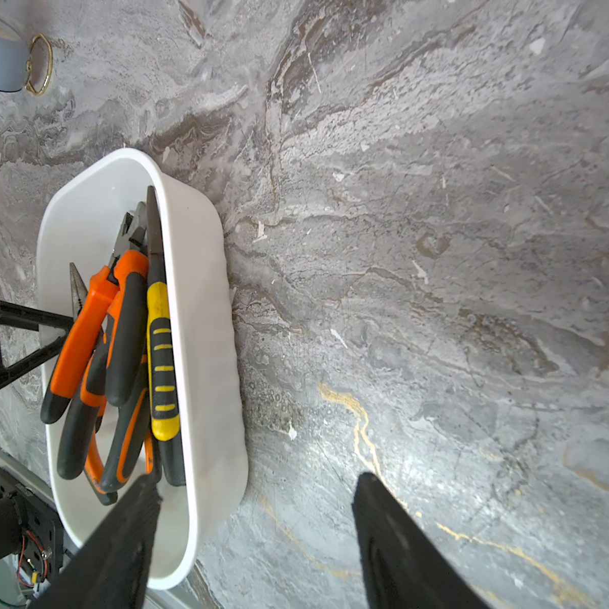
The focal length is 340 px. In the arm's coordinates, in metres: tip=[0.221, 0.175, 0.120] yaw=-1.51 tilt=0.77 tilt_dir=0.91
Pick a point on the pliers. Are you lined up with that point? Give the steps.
Pliers: at (118, 343)
Where the gripper would land, going straight down: (382, 405)
Gap right in the image ≈ -0.127 m
Gap up in the image ≈ 0.029 m
Image right, in the arm's axes = (cos(yaw), sin(yaw)) = (cos(-1.51), sin(-1.51)) = (0.061, -0.998)
Image up, in the arm's axes = (-sin(yaw), cos(yaw)) = (0.998, 0.061)
Move = gap right * image right + gap up * image up = -0.127 * (0.061, -0.998) + 0.029 * (0.998, 0.061) = (0.021, 0.129) m
Goal = tip + move = (0.221, 0.175) + (0.021, 0.129) = (0.242, 0.304) m
Length of the move = sqrt(0.021^2 + 0.129^2) = 0.131 m
Lined up (within 0.02 m)? 0.131 >= 0.02, so no
